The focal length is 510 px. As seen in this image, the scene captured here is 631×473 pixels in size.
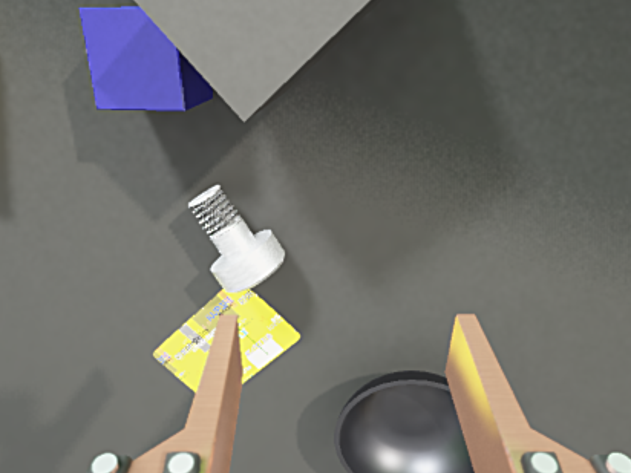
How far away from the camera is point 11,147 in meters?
0.28

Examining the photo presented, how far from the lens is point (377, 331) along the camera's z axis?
0.988 feet

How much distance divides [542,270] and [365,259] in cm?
9.5

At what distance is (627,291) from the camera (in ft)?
0.89

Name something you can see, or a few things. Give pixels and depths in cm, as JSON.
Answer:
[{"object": "card", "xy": [255, 328], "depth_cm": 31.0}, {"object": "bolt", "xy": [236, 244], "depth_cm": 25.9}, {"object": "block", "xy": [261, 16], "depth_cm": 16.7}, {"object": "bowl", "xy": [405, 438], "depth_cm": 32.5}]

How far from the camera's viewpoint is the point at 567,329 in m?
0.28

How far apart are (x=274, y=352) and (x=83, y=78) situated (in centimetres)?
18.8

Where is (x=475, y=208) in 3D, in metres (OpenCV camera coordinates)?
(0.083, -0.014, 0.265)

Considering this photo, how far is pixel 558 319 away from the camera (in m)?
0.28

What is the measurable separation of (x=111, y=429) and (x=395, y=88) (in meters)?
0.30

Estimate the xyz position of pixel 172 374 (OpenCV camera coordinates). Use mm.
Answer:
(-95, 91, 334)

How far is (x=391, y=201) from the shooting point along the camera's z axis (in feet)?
0.88

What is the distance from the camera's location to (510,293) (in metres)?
0.28

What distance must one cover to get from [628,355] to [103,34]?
1.028 ft

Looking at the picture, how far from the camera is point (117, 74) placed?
0.723 ft
